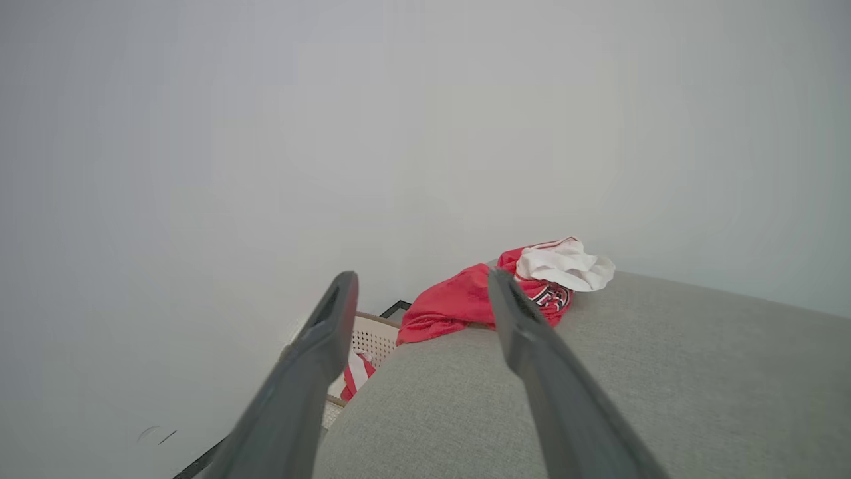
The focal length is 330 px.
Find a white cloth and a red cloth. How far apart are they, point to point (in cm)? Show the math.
White cloth: pixel (554, 261), depth ≈ 41.3 cm
Red cloth: pixel (450, 307), depth ≈ 41.9 cm
Difference in the image plane ≈ 14.4 cm
Depth difference = 41.9 − 41.3 = 0.6 cm
Total distance = √(difference in the image plane² + depth difference²) = √(14.4² + 0.6²) = 14.4 cm
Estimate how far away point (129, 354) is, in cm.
49.7
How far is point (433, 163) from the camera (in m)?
0.810
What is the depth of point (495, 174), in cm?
73.3
